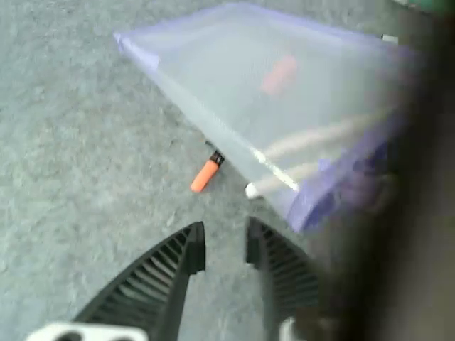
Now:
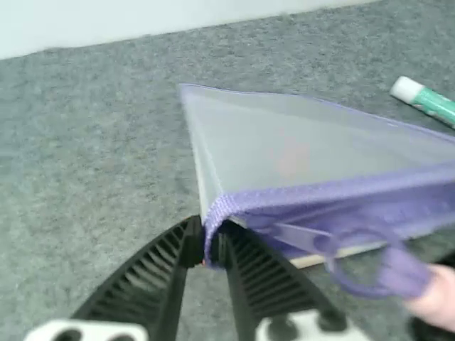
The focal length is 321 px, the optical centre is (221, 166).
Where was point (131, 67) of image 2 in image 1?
out of view
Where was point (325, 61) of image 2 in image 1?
out of view
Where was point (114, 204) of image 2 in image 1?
[108, 144]
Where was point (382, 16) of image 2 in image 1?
out of view
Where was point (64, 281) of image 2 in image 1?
[71, 220]
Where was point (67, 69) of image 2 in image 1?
[38, 6]
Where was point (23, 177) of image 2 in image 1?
[15, 125]
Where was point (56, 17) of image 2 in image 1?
out of view
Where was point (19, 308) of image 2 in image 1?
[35, 248]
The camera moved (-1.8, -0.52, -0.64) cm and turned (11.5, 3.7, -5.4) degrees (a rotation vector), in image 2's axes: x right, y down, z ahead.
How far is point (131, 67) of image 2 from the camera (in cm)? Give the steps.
In image 1: out of view, so can't triangulate
Depth by eye: about 24.5 cm
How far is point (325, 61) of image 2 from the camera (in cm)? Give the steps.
In image 1: out of view, so can't triangulate
Depth by eye: about 26.0 cm
